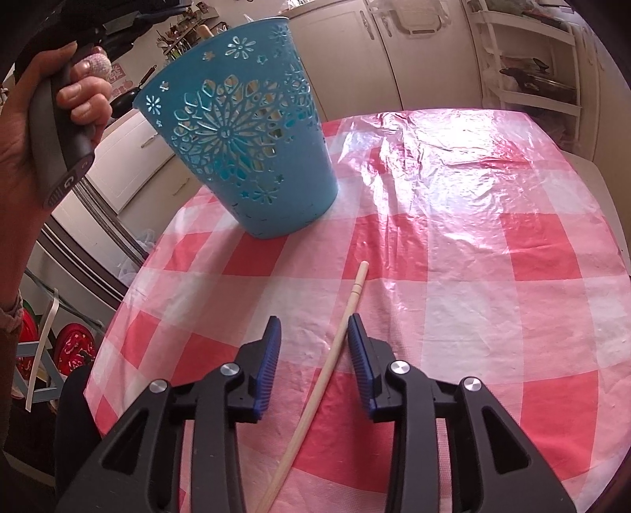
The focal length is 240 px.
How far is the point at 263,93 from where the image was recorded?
0.12 meters

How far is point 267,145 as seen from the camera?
14.1 cm

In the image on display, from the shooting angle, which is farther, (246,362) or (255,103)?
(255,103)

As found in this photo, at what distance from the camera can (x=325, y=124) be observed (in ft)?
1.08

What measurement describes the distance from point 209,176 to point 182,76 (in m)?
0.08

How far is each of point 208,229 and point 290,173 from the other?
149 mm

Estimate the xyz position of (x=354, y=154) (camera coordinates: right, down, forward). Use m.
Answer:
(0.042, -0.118, 0.242)

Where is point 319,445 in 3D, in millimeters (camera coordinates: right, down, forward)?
(2, 87, 93)

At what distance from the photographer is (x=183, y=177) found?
1163 millimetres

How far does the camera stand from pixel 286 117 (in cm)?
13.5

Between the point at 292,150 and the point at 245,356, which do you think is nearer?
the point at 245,356

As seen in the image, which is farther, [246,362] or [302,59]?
[302,59]

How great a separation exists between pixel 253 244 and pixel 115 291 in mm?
438

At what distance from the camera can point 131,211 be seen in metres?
0.90

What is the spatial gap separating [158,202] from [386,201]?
1251mm

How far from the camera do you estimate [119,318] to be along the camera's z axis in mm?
228

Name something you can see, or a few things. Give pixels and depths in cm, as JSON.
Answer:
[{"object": "blue cut-out plastic basket", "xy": [252, 134], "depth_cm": 13.1}, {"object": "red-and-white checked table", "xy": [454, 257], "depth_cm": 13.0}]

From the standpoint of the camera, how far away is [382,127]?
263 mm
